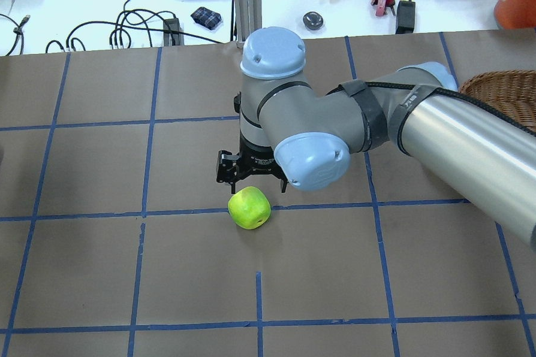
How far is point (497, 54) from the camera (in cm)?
102.4
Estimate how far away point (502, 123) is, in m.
0.376
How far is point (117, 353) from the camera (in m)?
0.778
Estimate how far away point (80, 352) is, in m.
0.779
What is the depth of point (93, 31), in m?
1.236
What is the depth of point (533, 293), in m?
0.785
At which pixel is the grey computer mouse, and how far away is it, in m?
(313, 20), 1.195 m
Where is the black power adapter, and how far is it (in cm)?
(406, 10), 117.9 cm
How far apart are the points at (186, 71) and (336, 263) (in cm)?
60.4
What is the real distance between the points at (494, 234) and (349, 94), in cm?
55.0
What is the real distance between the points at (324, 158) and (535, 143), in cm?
18.5
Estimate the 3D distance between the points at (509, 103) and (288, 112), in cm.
73.3
